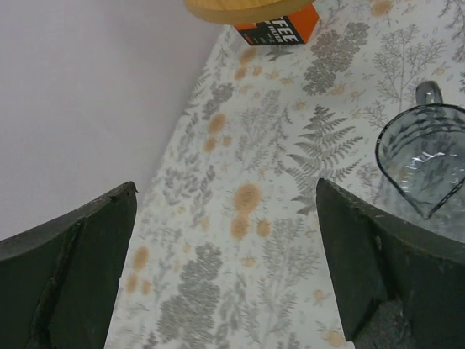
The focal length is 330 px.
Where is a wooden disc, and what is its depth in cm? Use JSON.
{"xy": [214, 3], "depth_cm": 22.5}
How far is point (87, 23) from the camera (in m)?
0.537
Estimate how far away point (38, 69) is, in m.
0.490
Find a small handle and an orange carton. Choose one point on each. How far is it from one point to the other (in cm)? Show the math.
Small handle: at (428, 90), depth ≈ 27.9 cm
Orange carton: at (293, 29), depth ≈ 51.5 cm
Offset in the image plane ≈ 15.4 cm
Depth offset = 51.5 − 27.9 = 23.6 cm
Straight-line distance = √(offset in the image plane² + depth offset²) = √(15.4² + 23.6²) = 28.2 cm
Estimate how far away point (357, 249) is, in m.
0.102
